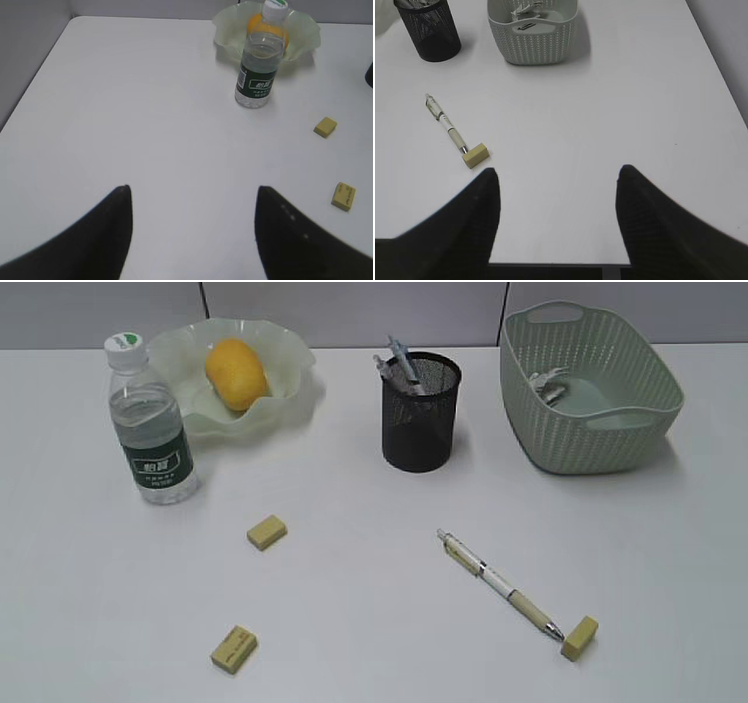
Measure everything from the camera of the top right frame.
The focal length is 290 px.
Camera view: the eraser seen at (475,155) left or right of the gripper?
left

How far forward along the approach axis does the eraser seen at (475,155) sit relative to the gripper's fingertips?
about 8.9 in

